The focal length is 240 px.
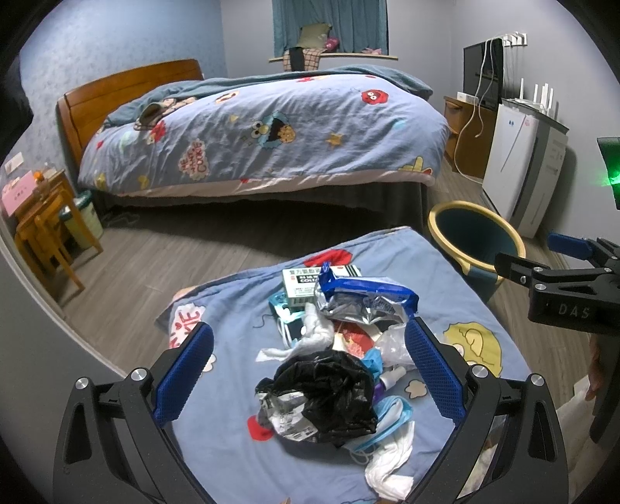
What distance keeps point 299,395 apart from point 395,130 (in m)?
0.569

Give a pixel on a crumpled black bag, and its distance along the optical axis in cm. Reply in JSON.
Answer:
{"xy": [329, 392], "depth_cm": 19.0}

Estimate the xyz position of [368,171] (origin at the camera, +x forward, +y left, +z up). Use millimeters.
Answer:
(544, -142, 207)

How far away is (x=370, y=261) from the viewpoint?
43.5 centimetres

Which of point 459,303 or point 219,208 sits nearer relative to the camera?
point 459,303

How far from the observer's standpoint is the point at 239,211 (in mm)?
1030

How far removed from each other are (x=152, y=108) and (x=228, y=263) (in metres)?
0.812

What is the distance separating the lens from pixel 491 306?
0.581 meters

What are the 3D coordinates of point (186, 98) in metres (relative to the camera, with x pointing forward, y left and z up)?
(0.919, 0.645, 0.823)

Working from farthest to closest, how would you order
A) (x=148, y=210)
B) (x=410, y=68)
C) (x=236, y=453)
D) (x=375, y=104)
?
(x=410, y=68), (x=148, y=210), (x=375, y=104), (x=236, y=453)

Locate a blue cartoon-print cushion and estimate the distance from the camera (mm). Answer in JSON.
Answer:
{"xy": [240, 310], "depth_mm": 366}

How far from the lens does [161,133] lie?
0.761m

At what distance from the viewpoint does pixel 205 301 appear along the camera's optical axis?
37.5 centimetres

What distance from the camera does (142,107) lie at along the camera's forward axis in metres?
0.996

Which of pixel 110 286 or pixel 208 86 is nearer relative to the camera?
pixel 110 286

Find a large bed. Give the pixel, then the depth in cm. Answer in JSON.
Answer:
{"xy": [264, 132], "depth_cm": 65.5}

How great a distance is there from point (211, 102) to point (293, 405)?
97.1 centimetres

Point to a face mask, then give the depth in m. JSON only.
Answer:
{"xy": [388, 419], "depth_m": 0.203}

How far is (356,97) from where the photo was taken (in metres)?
0.545

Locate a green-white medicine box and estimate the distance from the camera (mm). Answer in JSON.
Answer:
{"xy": [302, 283], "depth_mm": 360}

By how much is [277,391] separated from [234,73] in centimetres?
376.5

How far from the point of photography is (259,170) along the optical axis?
2.306 ft
